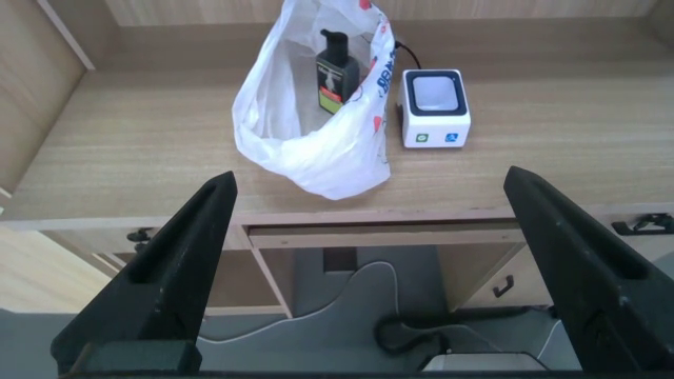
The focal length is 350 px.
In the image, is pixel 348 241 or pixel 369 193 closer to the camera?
pixel 369 193

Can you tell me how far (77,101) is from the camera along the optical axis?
60.7 centimetres

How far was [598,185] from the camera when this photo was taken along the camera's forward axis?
51.0 cm

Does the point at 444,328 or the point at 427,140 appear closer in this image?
the point at 427,140

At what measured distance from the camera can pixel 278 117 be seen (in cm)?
54.3

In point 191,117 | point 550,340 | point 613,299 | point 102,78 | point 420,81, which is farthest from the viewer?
point 550,340

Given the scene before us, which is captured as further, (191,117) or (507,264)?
(507,264)

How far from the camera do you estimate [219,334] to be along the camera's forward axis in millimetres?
1065

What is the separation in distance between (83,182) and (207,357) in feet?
2.385

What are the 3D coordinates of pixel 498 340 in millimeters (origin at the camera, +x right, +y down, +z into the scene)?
(492, 439, 1057)

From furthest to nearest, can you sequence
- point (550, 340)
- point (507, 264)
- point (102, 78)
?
point (550, 340) → point (507, 264) → point (102, 78)

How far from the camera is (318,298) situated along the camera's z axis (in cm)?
112.6

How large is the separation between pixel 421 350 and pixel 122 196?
2.981 ft

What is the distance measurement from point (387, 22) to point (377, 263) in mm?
828

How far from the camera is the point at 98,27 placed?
26.16 inches

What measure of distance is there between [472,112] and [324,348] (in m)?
0.795

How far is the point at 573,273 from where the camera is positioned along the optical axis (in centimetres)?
9.5

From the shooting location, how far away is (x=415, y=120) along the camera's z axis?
0.505 meters

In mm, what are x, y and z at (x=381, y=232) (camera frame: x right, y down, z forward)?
(72, 57, 559)

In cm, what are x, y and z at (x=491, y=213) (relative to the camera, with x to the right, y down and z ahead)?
(21.9, 2.4, 49.4)

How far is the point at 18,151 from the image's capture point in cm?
53.6

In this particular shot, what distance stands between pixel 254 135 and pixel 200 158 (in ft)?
0.416

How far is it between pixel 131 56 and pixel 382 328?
3.152 feet
